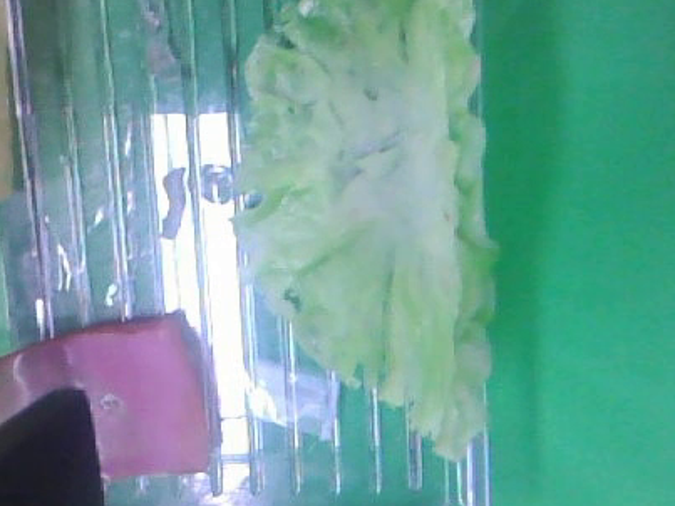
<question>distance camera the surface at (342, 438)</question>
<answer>23.7 cm</answer>
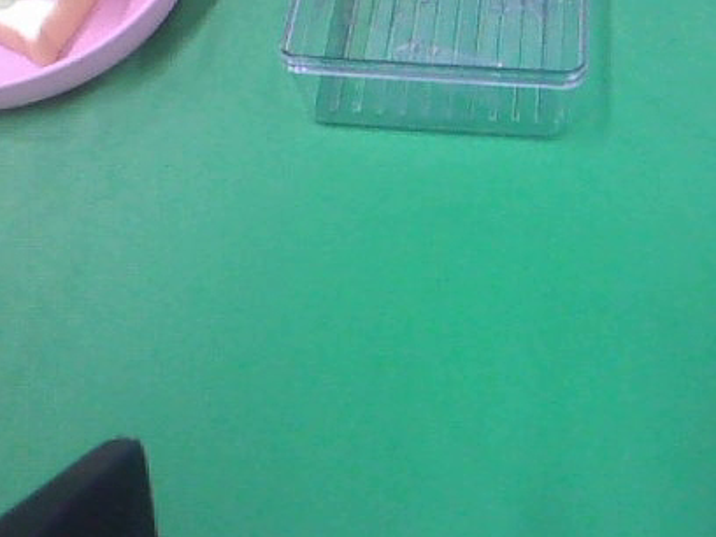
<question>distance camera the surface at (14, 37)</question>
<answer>44.0 cm</answer>
